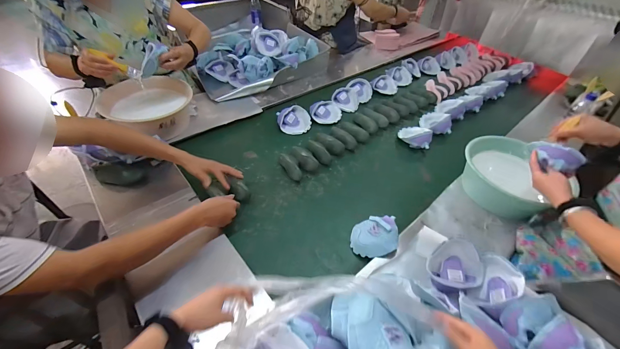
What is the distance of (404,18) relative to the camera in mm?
1833

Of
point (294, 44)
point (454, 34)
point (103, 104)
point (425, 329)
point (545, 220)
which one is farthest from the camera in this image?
point (454, 34)

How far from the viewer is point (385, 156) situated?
1.069m

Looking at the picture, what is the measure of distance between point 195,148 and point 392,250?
754mm

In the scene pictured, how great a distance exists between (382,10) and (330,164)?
3.639 feet

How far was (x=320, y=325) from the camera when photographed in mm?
423

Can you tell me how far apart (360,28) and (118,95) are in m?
1.678

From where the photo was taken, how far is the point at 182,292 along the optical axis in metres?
0.677

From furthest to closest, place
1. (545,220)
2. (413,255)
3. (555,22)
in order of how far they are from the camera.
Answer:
(555,22)
(545,220)
(413,255)

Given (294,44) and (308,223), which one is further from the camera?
(294,44)

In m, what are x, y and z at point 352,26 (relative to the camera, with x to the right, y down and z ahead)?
(0.264, -0.930, 1.673)

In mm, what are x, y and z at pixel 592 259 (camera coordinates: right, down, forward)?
(655, 197, 616)

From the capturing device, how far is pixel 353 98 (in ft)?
4.220

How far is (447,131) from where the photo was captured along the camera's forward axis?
1.159m

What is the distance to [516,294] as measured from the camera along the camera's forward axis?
550 mm

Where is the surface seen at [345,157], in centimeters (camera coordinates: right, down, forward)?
(14.0, -6.8, 104.8)

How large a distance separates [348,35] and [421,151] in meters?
0.990

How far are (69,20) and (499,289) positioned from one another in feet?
4.930

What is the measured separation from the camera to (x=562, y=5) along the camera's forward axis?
4.954ft

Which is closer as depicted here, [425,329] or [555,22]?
[425,329]

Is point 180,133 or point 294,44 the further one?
point 294,44

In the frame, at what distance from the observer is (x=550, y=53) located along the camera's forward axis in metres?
1.632

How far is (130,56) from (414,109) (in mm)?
1234
